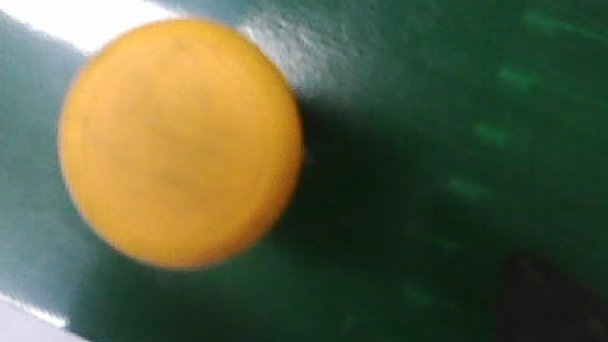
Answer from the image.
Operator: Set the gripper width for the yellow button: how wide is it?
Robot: 1.6 inches
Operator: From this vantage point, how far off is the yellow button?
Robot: 4.7 inches
